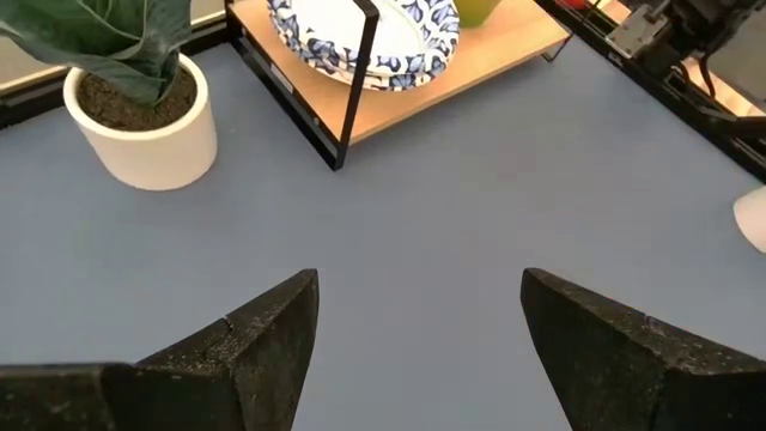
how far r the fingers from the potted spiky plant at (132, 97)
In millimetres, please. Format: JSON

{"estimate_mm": 275}

